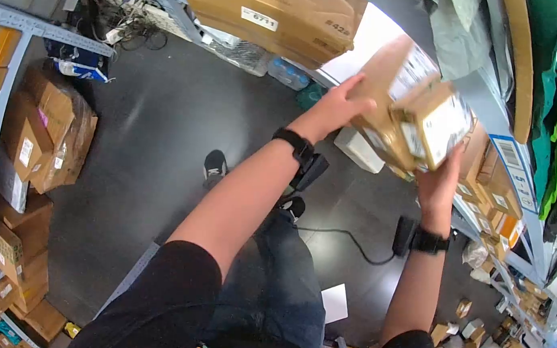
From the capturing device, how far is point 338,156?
1.06 meters

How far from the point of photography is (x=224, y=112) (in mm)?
1183

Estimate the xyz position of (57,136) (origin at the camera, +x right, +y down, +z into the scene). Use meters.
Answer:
(-0.962, -0.154, 0.756)

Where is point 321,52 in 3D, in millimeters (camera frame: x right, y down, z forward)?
(73, -187, 351)

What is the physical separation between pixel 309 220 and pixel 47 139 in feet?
4.37

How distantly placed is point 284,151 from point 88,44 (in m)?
1.00

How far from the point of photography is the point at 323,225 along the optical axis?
47.72 inches

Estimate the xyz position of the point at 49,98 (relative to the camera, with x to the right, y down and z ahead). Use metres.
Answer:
(-0.984, -0.328, 0.691)

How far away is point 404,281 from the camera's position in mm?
366

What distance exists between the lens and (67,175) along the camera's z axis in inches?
34.05

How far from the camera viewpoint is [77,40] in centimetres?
62.6

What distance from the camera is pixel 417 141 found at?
0.35m

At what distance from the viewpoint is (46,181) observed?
2.585ft

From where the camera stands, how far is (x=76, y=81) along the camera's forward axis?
0.83 metres

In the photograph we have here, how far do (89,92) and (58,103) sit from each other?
196 millimetres

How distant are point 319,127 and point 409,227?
22.4 centimetres
